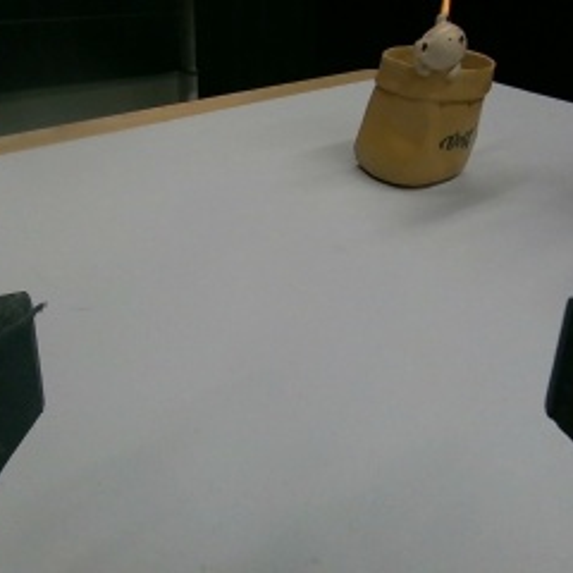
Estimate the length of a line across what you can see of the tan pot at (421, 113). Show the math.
Real span ≈ 7.4 cm
Edge pixels: (372, 98), (477, 131)
Span in pixels = sqrt((477 - 372)^2 + (131 - 98)^2) = 110 px
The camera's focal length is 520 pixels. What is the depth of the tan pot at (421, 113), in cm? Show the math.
Distance from the camera = focal length * real span / span in pixels = 520 * 7.4 / 110 = 35.0 cm
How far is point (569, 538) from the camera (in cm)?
15.7
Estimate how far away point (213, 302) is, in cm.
24.8
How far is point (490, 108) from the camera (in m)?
0.515
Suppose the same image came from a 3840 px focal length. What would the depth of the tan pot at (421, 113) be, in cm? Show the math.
Distance from the camera = focal length * real span / span in pixels = 3840 * 7.4 / 110 = 258.3 cm
